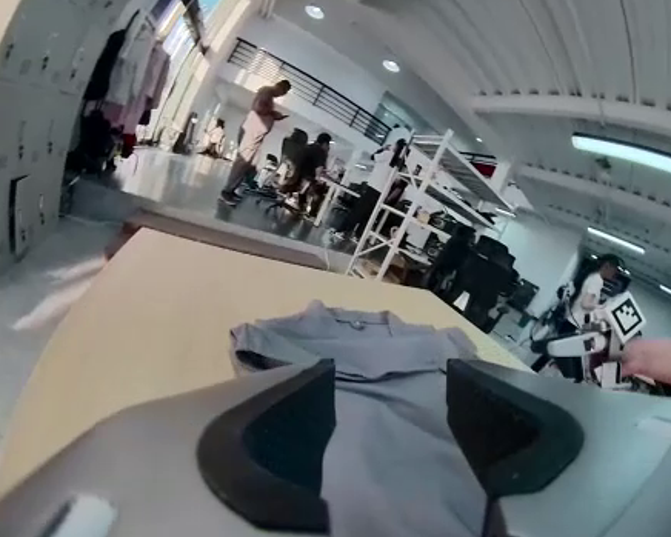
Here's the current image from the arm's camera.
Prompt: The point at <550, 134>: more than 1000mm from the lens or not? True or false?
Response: true

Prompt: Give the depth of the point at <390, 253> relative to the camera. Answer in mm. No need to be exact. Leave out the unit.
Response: 2276

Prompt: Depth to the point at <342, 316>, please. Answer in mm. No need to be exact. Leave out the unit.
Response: 496

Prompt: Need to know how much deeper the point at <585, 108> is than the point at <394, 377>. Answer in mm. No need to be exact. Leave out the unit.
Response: 709

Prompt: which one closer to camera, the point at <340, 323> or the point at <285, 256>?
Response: point at <340, 323>

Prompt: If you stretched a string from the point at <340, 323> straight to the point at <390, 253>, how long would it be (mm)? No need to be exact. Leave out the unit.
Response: 1899

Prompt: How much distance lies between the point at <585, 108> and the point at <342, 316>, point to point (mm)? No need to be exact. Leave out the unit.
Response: 2716

